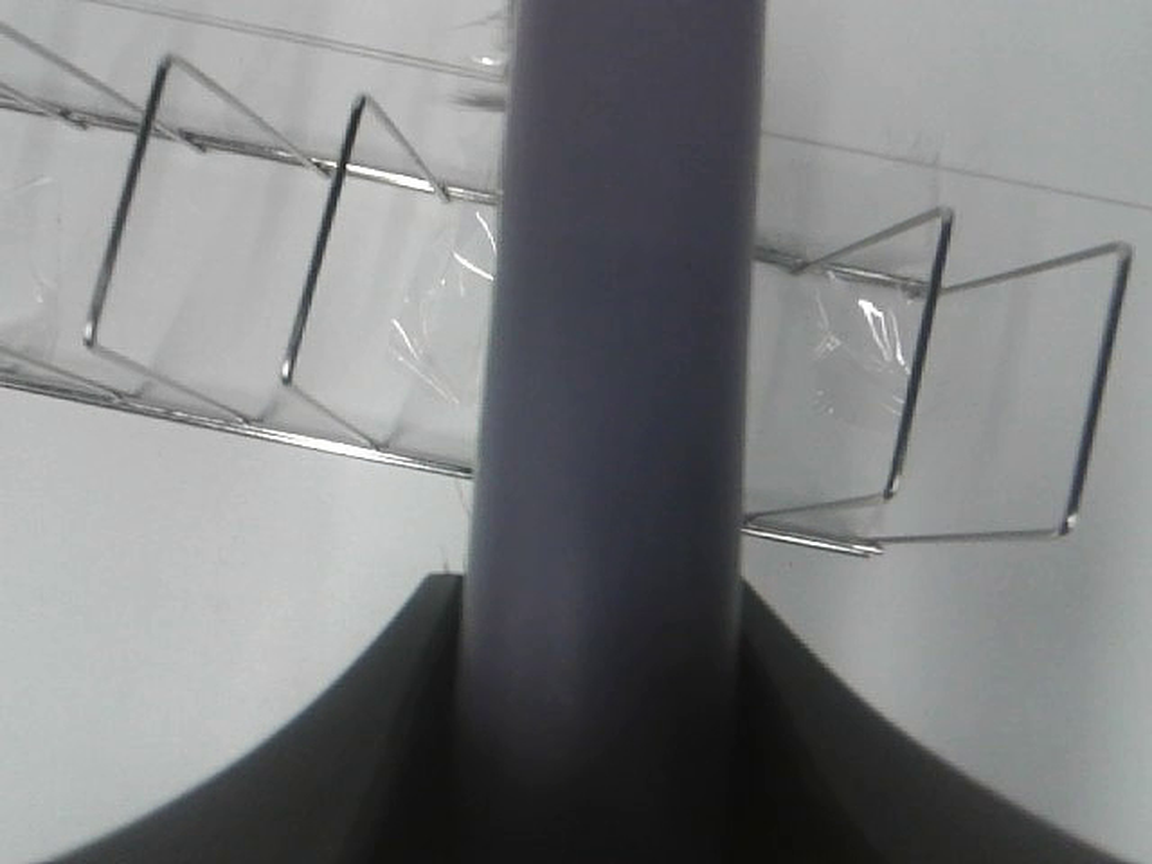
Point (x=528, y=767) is 17.7 cm above the table.
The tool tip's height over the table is 14.1 cm.
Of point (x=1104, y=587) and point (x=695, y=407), point (x=695, y=407) is higher.
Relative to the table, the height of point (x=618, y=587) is 17.8 cm.
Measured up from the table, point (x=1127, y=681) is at 0.0 cm.
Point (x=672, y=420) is 17.8 cm above the table.
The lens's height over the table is 26.4 cm.
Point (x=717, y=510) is 17.4 cm above the table.
